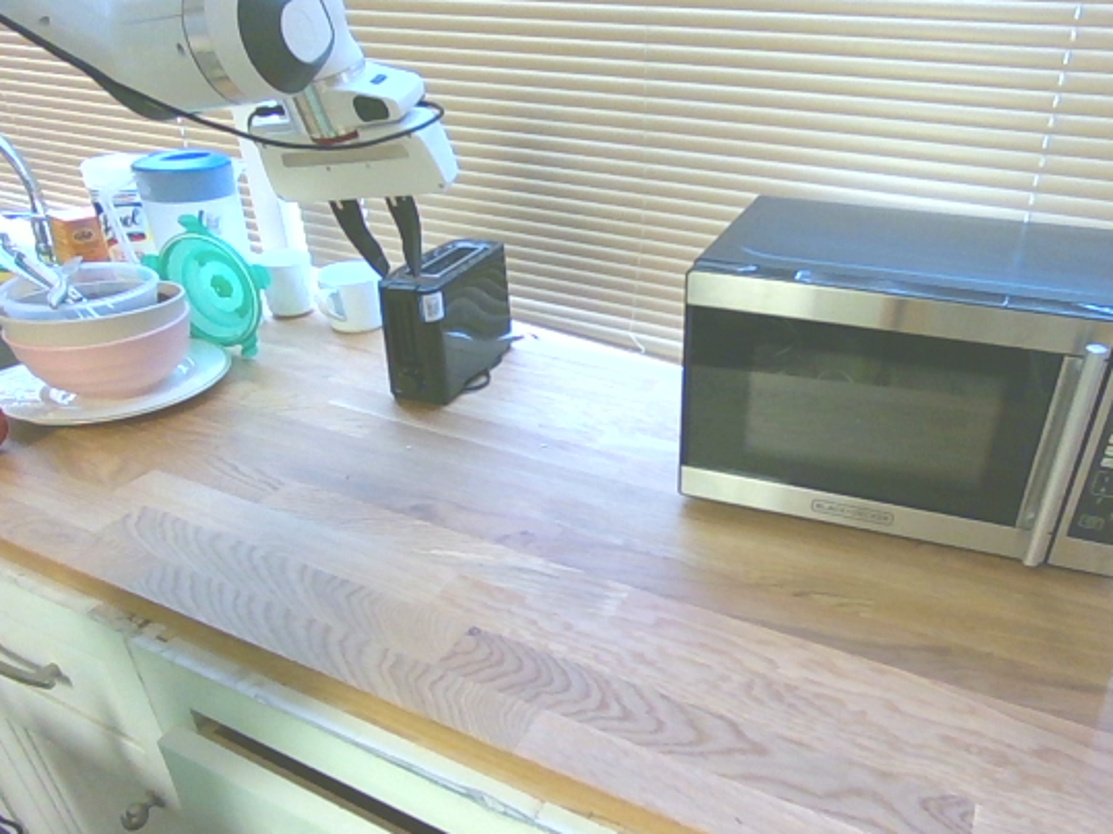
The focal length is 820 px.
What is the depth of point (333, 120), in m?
0.745
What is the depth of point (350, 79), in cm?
73.4
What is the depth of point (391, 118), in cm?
74.9
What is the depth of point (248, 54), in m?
0.617
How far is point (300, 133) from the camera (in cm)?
78.5
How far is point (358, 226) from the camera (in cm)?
85.5
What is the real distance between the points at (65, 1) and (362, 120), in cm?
22.7
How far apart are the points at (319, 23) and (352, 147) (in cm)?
13.9
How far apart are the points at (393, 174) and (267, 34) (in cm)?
19.0
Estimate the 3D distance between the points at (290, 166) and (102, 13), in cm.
21.1
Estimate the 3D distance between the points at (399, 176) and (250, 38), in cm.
19.8
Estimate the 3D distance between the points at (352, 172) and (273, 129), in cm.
8.1
